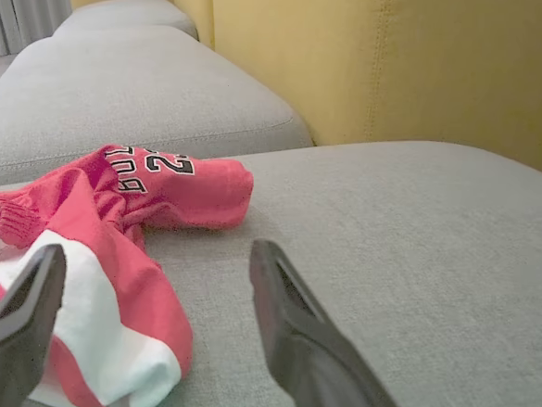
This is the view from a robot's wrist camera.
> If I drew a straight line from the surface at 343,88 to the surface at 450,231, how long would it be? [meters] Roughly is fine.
Approx. 0.36 meters.
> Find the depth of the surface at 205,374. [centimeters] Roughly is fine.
Approx. 22 centimeters.
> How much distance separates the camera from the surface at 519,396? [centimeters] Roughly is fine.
Approx. 23 centimeters.
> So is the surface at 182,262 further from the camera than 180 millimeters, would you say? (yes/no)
Yes.
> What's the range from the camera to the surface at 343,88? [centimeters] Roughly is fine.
Approx. 66 centimeters.
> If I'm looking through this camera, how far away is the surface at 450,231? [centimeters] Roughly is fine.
Approx. 35 centimeters.
